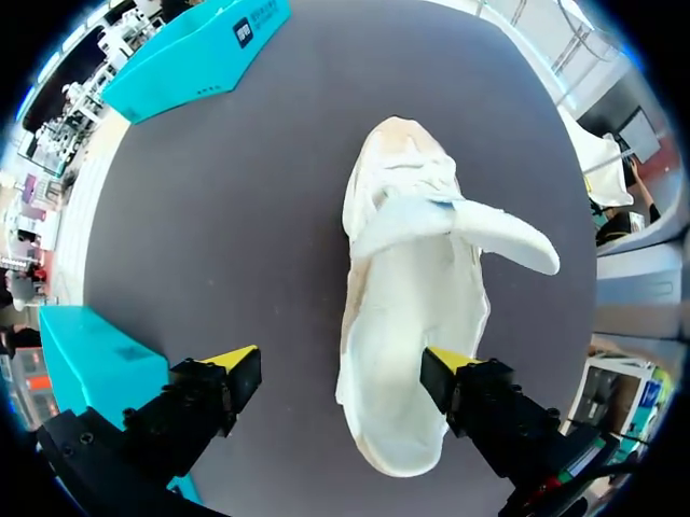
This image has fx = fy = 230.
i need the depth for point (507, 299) About 20.7 centimetres
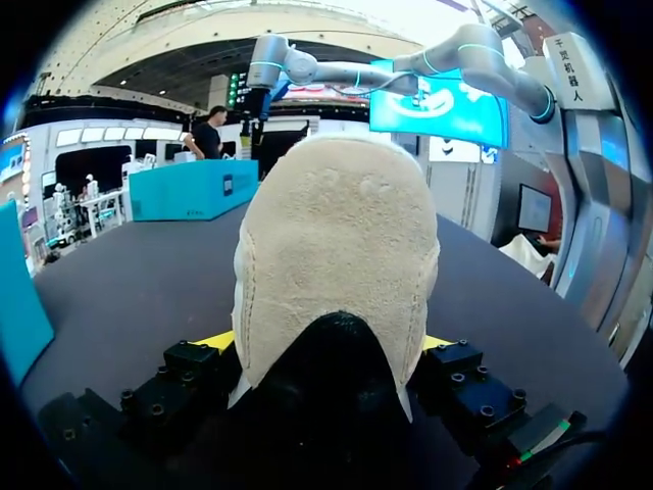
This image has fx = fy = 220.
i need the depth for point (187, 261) About 24.7 centimetres
